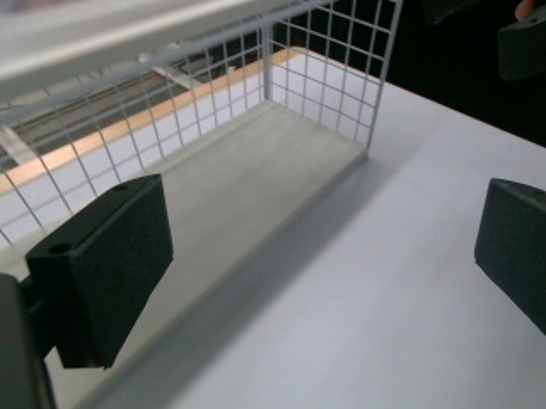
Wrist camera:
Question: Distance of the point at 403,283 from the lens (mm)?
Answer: 305 mm

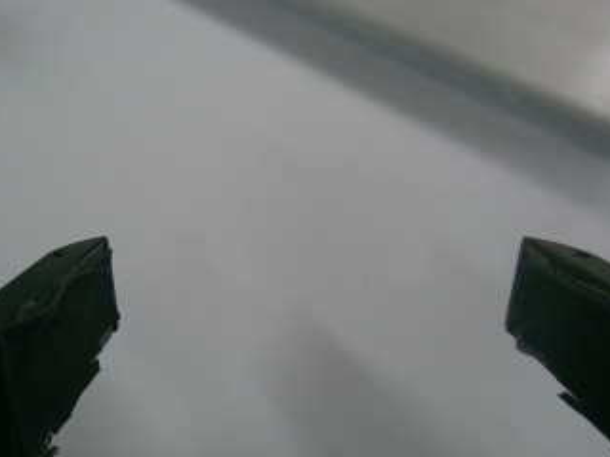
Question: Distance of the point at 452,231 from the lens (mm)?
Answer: 188 mm

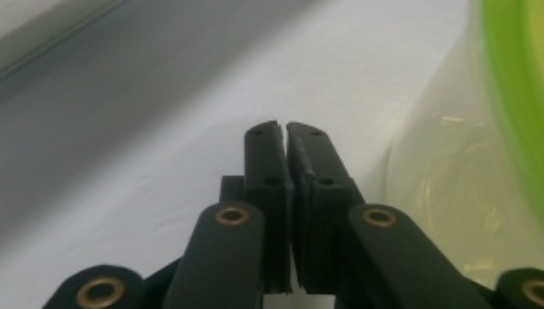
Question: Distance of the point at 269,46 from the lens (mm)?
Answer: 133 mm

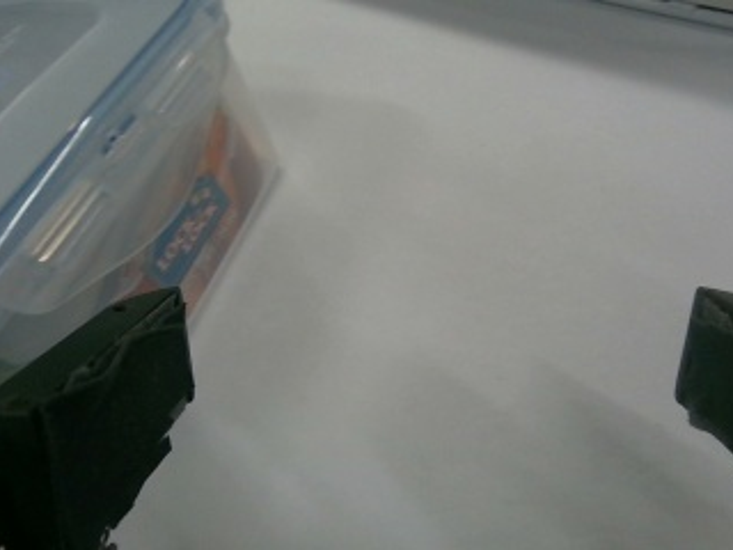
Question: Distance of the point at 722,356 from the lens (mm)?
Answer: 73 mm

